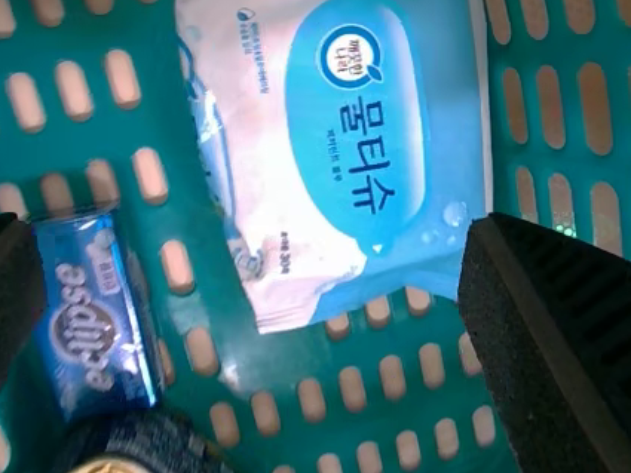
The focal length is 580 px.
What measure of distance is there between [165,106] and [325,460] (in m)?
0.17

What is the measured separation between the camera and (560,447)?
7.8 centimetres

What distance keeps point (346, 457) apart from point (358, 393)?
31mm

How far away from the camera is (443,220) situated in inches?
7.73

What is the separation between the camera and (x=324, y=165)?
187 mm

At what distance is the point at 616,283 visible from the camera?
0.308 ft

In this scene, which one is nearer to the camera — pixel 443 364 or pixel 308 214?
pixel 308 214

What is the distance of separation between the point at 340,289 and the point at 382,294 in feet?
0.08

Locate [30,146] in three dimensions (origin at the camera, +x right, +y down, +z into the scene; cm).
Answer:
(-10.5, -3.3, 20.6)

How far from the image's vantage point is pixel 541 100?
17.8 cm

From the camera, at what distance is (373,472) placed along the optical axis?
0.27 m

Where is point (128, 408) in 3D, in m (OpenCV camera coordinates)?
(-0.069, 0.063, 0.218)

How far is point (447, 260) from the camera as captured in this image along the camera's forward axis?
0.693ft

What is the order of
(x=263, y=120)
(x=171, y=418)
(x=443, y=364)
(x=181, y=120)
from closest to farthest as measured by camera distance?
(x=263, y=120) < (x=181, y=120) < (x=171, y=418) < (x=443, y=364)

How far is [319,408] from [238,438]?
0.04 meters

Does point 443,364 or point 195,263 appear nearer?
point 195,263

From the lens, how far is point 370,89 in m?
0.18

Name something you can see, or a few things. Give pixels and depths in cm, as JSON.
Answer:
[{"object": "tin", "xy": [211, 464], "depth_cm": 23.4}]
